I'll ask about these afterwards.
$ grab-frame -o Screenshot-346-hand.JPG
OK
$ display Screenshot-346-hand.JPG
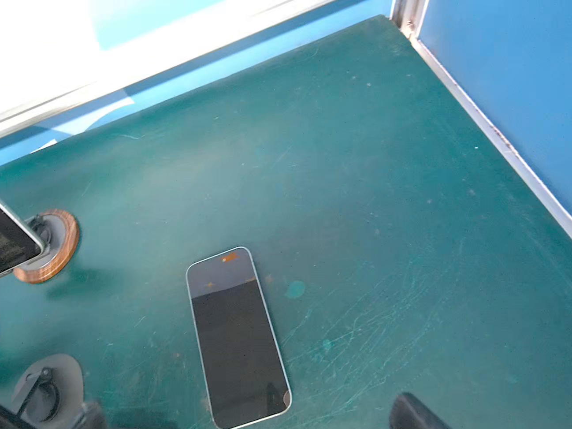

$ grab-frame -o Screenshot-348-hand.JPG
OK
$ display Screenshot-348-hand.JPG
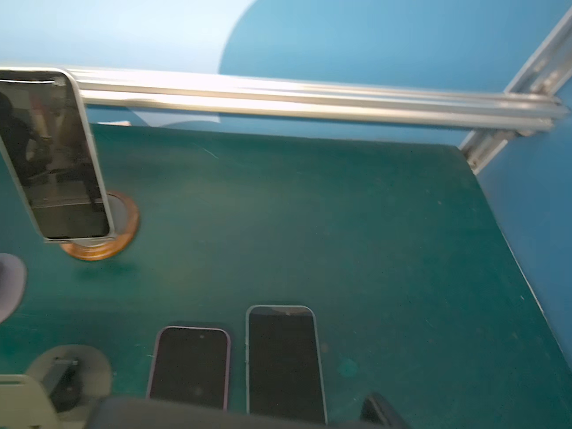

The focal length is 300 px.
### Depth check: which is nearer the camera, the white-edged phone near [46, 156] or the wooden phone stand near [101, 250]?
white-edged phone

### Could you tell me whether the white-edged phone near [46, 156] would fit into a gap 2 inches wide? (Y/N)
N.

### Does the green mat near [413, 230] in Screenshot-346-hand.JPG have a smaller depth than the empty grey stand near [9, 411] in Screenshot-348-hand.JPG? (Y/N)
N.

